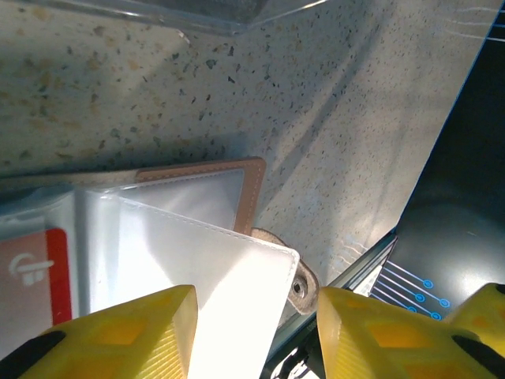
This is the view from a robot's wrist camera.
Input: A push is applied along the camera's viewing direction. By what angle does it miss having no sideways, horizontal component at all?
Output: 57°
